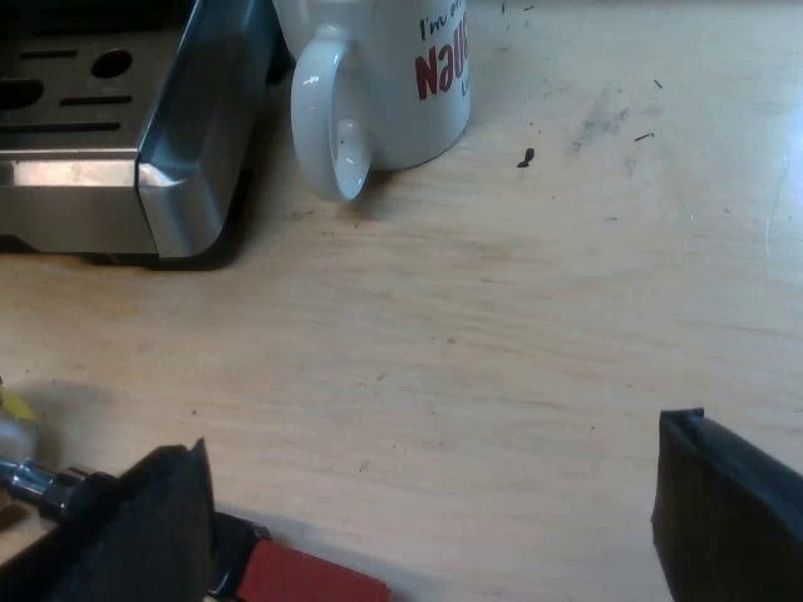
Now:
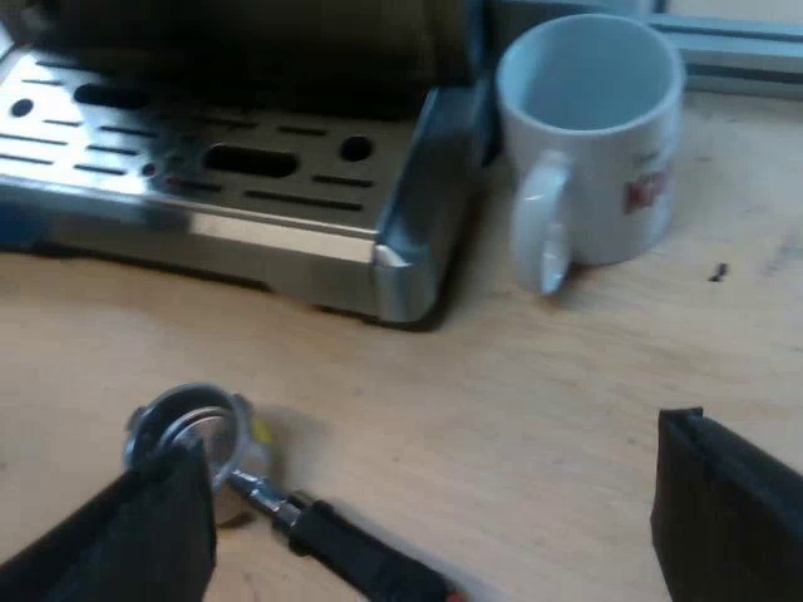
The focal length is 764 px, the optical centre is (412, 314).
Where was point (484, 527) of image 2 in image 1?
[302, 463]
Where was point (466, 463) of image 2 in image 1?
[276, 399]
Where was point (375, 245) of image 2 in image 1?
[137, 164]
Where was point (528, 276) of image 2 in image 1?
[321, 178]
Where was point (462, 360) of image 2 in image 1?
[263, 290]
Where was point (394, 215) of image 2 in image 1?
[157, 128]
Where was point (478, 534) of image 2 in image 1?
[295, 473]
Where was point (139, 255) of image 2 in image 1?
out of view
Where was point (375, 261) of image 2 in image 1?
[138, 183]
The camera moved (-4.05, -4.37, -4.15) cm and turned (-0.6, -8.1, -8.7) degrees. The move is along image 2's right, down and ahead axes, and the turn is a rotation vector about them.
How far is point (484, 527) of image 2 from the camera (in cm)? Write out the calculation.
Same point in image 1: (302, 463)
Lens distortion: small
Corrected for the turn = (302, 463) rotated by (0.6, 8.1, 8.7) degrees = (390, 443)
Parallax in x = 390 − 484 = -94 px
Pixels from centre = 390 − 412 = -22 px
Depth = (focal length × move right − pixels from centre × move ahead) ÷ parallax = (764 × (-4.05) − (-22) × (-4.15)) ÷ (-94) = (-3094.2 − 91.3) ÷ (-94) = -3185.5 ÷ (-94) = 33.9 cm
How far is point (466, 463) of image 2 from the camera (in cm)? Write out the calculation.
Same point in image 1: (276, 399)
Lens distortion: small
Corrected for the turn = (276, 399) rotated by (0.6, 8.1, 8.7) degrees = (375, 377)
Parallax in x = 375 − 466 = -91 px
Pixels from centre = 375 − 412 = -37 px
Depth = (focal length × move right − pixels from centre × move ahead) ÷ parallax = (764 × (-4.05) − (-37) × (-4.15)) ÷ (-91) = (-3094.2 − 153.55) ÷ (-91) = -3247.75 ÷ (-91) = 35.7 cm
